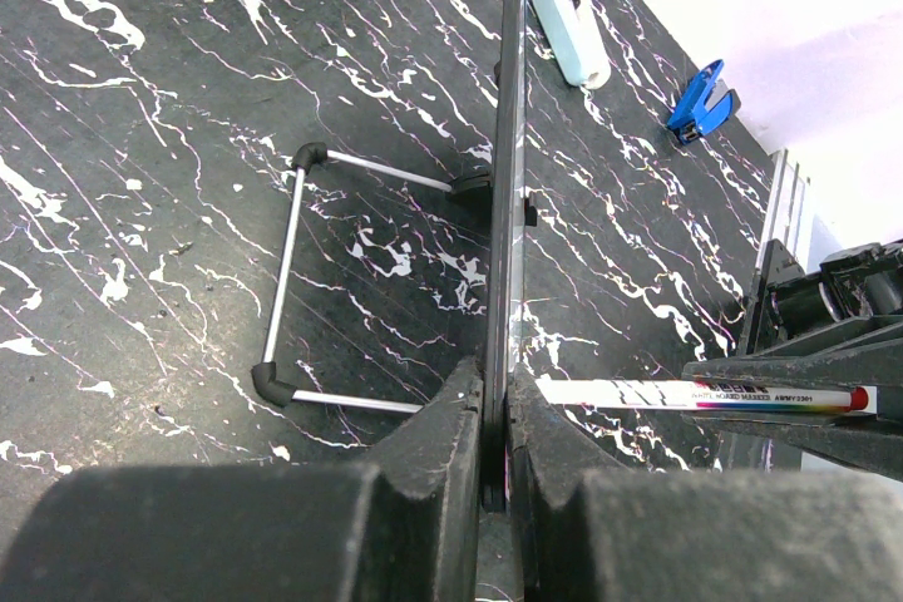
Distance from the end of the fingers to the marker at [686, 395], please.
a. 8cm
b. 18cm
a. 8cm
